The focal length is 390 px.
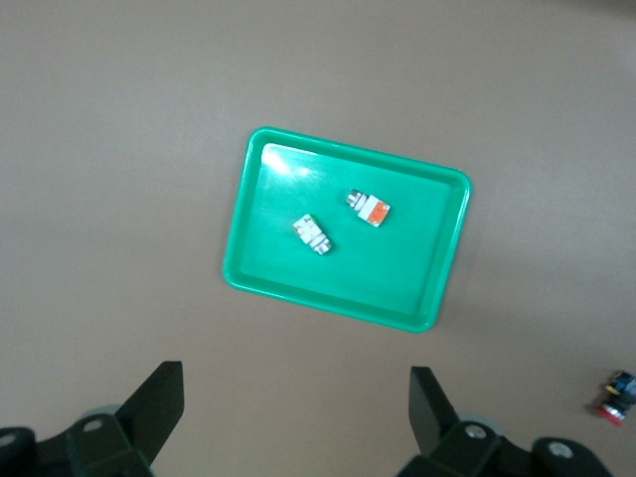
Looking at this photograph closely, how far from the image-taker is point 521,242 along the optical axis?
59.0 centimetres

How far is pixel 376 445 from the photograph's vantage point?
647mm

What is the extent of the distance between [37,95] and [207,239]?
13.95 inches

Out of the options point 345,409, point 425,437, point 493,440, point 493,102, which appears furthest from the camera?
point 345,409

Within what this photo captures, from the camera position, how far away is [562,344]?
60.5 cm

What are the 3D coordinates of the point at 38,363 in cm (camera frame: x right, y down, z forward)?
(-49.6, 21.1, 66.9)

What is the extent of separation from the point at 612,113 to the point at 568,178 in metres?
0.11

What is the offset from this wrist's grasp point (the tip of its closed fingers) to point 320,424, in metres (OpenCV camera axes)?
(0.009, 0.246, 0.485)

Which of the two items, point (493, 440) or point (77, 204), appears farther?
point (77, 204)

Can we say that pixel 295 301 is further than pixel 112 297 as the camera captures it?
No

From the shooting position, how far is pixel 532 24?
550 mm

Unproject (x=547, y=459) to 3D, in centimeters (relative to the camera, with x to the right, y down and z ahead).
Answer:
(5.5, 5.3, 9.3)

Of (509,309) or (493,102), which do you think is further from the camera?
(509,309)

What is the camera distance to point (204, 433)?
665 mm

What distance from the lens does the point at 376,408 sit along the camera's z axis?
0.64m

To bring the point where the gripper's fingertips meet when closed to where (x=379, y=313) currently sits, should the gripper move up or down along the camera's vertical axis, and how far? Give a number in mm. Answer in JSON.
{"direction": "down", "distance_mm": 48}

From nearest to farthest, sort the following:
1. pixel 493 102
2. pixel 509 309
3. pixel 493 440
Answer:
pixel 493 440 → pixel 493 102 → pixel 509 309

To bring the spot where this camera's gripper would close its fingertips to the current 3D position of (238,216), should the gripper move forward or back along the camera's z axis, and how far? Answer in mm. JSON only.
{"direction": "forward", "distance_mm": 427}

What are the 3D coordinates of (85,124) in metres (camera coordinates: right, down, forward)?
(-0.376, -0.189, 0.610)

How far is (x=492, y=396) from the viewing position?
623 millimetres

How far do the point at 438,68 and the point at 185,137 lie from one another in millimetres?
400

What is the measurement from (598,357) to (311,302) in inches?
18.21

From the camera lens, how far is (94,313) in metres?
0.65

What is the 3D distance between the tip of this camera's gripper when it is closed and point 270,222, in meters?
0.46

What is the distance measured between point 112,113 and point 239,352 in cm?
43.5

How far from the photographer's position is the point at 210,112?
1.955 feet

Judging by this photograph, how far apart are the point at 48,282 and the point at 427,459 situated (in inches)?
29.31
